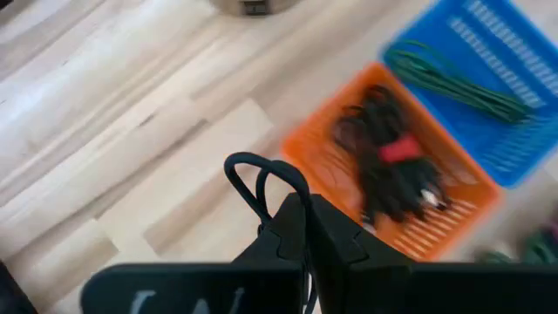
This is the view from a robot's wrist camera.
Prompt: Which way must the camera pan, left or right, for the orange basket near [421, 239] to arrive at the middle of the frame?
A) right B) left
Response: A

Prompt: Suppose the robot wants the blue basket near [477, 30] dead centre in its view. Should it rotate the camera left or right?
A) left B) right
Response: B

